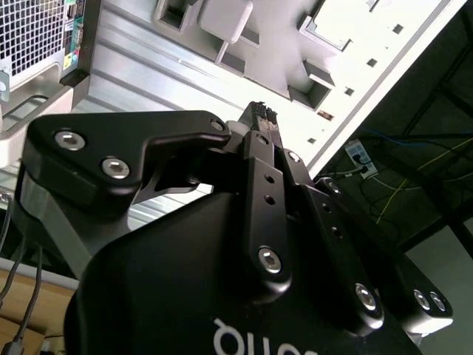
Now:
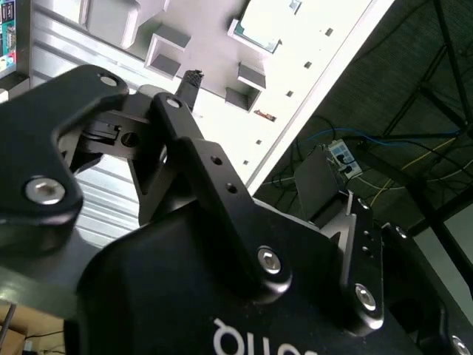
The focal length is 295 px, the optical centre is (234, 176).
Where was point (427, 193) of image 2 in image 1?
[443, 193]
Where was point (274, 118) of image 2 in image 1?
[331, 117]
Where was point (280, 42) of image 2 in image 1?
[350, 41]
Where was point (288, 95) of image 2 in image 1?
[347, 93]
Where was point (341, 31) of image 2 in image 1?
[411, 28]
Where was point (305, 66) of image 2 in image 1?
[368, 63]
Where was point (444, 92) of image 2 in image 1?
[464, 92]
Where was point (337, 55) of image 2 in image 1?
[403, 53]
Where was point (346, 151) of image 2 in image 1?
[363, 152]
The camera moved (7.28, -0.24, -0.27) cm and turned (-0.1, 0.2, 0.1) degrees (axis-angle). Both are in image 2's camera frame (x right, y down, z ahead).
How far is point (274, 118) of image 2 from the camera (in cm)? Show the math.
Same point in image 1: (331, 117)
Lens distortion: small
Without the rotation = (331, 117) rotated by (0.1, -0.2, -0.1) degrees = (330, 116)
Parallax in x = 330 - 274 = 56 px
Pixels from centre = 330 - 234 = 96 px
Depth = (focal length × move right - pixels from centre × move ahead) / parallax = (295 × 7.28 - 96 × (-0.27)) / 56 = (2147.6 - (-25.92)) / 56 = 2173.52 / 56 = 38.8 cm
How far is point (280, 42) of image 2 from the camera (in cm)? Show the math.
Same point in image 1: (350, 41)
Lens distortion: small
Without the rotation = (350, 41) rotated by (0.1, -0.2, -0.1) degrees = (349, 40)
Parallax in x = 349 - 280 = 69 px
Pixels from centre = 349 - 234 = 115 px
Depth = (focal length × move right - pixels from centre × move ahead) / parallax = (295 × 7.28 - 115 × (-0.27)) / 69 = (2147.6 - (-31.05)) / 69 = 2178.65 / 69 = 31.6 cm
